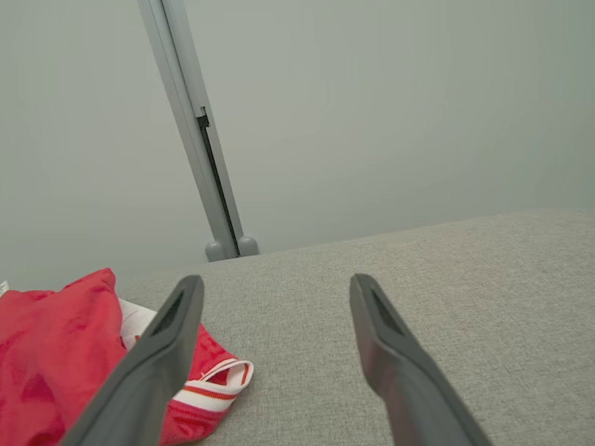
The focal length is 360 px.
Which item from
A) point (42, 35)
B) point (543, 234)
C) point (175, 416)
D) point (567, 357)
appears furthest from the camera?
point (42, 35)

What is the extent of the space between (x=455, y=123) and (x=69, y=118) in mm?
682

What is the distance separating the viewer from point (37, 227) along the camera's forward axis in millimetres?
688

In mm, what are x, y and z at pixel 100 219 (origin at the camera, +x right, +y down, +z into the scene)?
(-394, -6, 692)

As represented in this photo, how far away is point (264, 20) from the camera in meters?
0.568

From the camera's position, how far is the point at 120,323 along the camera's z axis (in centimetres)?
27.0

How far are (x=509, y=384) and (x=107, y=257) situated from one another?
734 mm

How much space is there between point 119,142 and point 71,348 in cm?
50.0

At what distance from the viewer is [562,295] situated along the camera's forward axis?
27.6 cm

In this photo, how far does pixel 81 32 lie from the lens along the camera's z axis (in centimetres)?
55.2

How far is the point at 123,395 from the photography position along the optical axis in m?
0.064

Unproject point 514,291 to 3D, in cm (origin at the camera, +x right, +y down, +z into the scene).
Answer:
(16.6, 5.3, 29.0)

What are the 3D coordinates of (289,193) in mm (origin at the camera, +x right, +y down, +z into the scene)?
(-18, -57, 697)

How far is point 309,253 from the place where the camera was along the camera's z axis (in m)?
0.403

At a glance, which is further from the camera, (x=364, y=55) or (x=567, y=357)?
(x=364, y=55)

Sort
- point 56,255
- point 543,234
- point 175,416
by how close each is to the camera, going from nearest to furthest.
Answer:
point 175,416 < point 543,234 < point 56,255

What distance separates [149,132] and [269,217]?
10.76 inches

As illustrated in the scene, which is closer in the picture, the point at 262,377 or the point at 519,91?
the point at 262,377

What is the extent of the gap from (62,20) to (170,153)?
266mm

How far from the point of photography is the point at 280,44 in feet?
1.917

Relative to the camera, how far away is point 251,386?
23.4 centimetres

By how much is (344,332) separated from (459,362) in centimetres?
7.6

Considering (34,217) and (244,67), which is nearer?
(244,67)
